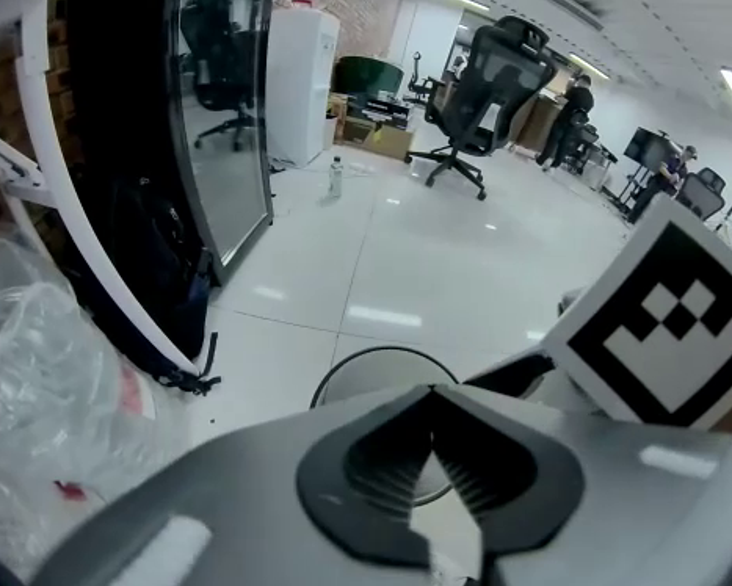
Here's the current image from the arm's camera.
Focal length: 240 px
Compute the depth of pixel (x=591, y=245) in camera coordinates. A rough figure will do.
Its depth is about 134 cm.
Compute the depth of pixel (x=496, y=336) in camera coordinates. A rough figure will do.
Its depth is about 73 cm.
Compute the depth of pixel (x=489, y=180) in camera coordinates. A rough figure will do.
Its depth is about 173 cm.
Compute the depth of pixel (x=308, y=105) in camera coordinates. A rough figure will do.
Its depth is about 107 cm.
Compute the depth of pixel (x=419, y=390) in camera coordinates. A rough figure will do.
Its depth is about 10 cm.
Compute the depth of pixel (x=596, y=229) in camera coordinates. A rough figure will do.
Its depth is about 159 cm.
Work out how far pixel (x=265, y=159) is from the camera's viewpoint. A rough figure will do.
The depth is 79 cm.
